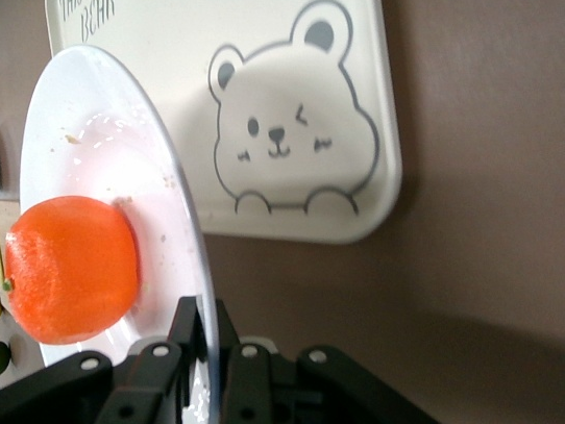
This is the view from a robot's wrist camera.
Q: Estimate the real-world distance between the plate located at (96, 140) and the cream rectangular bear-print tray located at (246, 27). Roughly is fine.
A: It's about 11 centimetres.
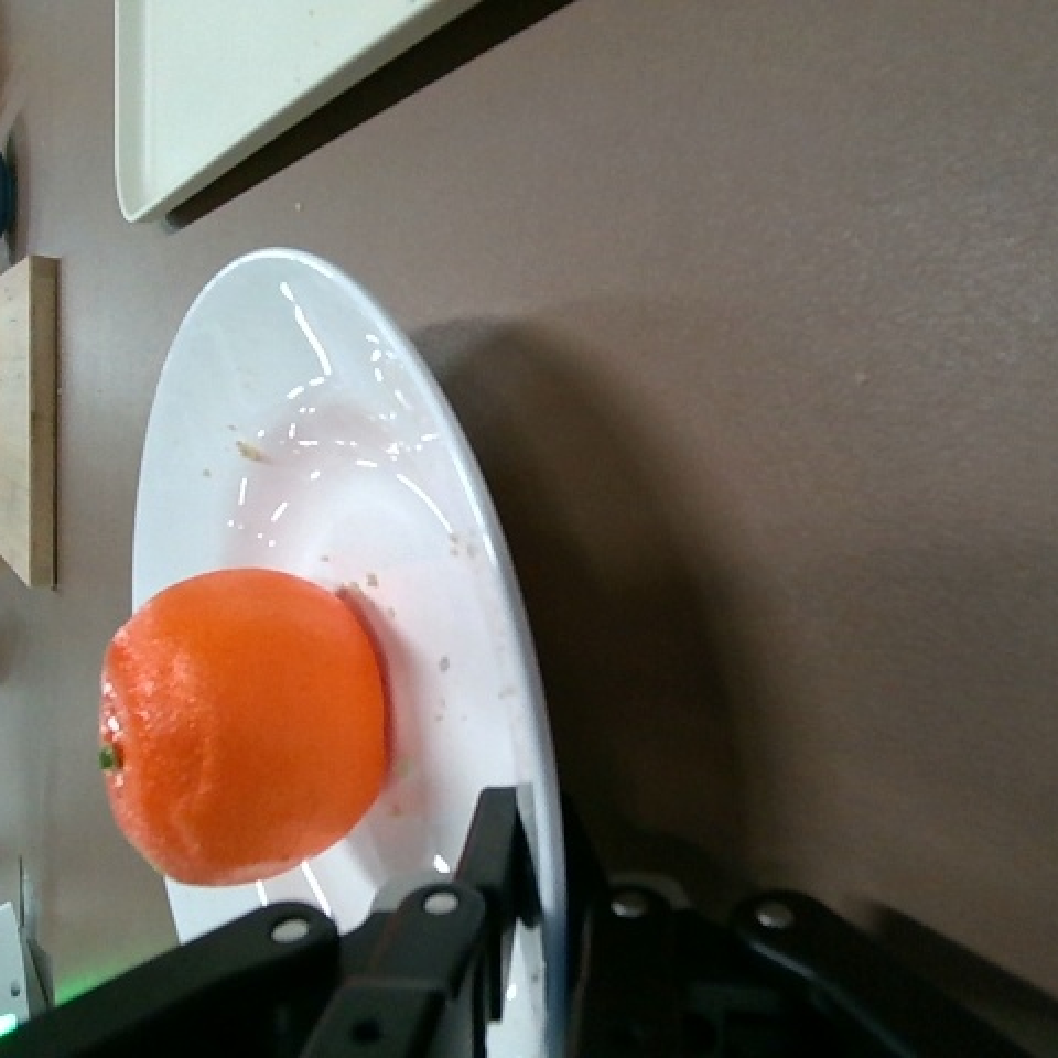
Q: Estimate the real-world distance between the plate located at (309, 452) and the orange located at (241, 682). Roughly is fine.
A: It's about 7 centimetres.
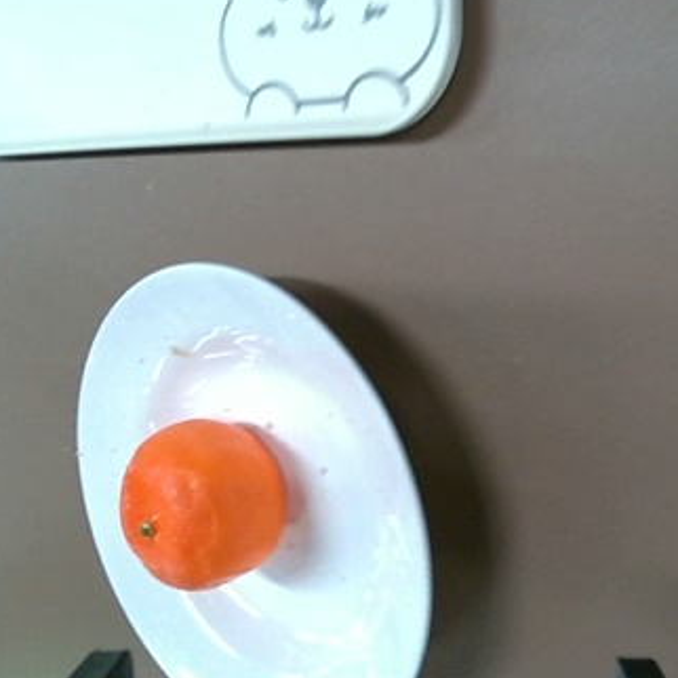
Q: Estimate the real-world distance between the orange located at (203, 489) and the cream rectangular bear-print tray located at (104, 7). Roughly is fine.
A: It's about 24 centimetres.
